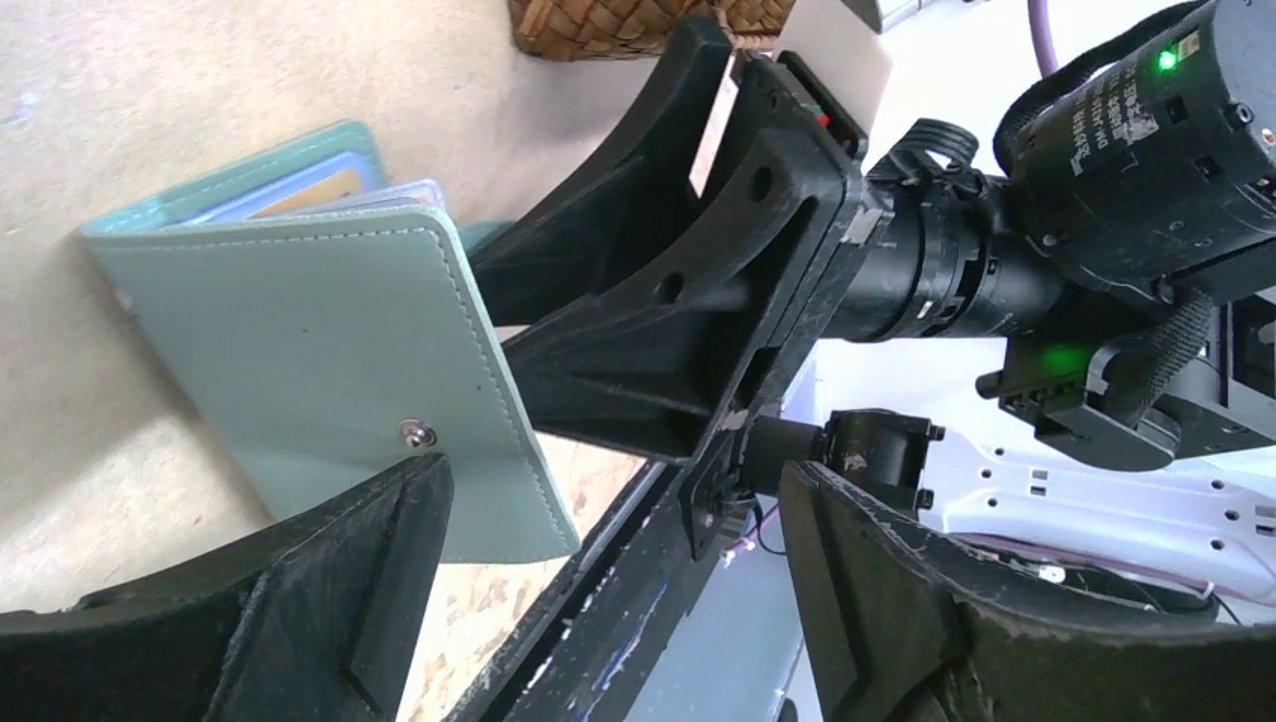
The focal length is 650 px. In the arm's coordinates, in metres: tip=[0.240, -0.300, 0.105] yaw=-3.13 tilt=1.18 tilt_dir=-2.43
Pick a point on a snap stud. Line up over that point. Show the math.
Snap stud: pixel (417, 436)
Spot straight below the gripper: (334, 412)
Gap right in the picture ~ -0.024 m, after correcting for the viewing angle (in raw pixels, the point is right of the landing spot)
Gap up in the picture ~ 0.008 m, after correcting for the viewing angle (in raw pixels, the point is below the landing spot)
Picture right, in the arm's axes = (cos(yaw), sin(yaw)) = (cos(-3.13), sin(-3.13)) = (-1.000, -0.012)
Picture up, in the arm's axes = (-sin(yaw), cos(yaw)) = (0.012, -1.000)
Move = gap right * picture right + gap up * picture up = -0.024 * (-1.000, -0.012) + 0.008 * (0.012, -1.000) = (0.024, -0.008) m
Goal = tip + move = (0.240, -0.300) + (0.024, -0.008) = (0.264, -0.308) m
Distance to move = sqrt(0.024**2 + (-0.008)**2) = 0.025 m
Lined up to begin with (within 0.02 m)? 0.025 >= 0.02, so no
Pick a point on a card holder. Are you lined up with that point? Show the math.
Card holder: pixel (331, 346)
Spot straight below the gripper: (334, 412)
Gap right in the picture ~ -0.039 m
Gap up in the picture ~ 0.030 m
Picture right, in the arm's axes = (cos(yaw), sin(yaw)) = (cos(-3.13), sin(-3.13)) = (-1.000, -0.012)
Picture up, in the arm's axes = (-sin(yaw), cos(yaw)) = (0.012, -1.000)
Move = gap right * picture right + gap up * picture up = -0.039 * (-1.000, -0.012) + 0.030 * (0.012, -1.000) = (0.039, -0.030) m
Goal = tip + move = (0.240, -0.300) + (0.039, -0.030) = (0.279, -0.330) m
Distance to move = sqrt(0.039**2 + (-0.030)**2) = 0.049 m
Lined up (within 0.02 m)? 0.049 >= 0.02, so no
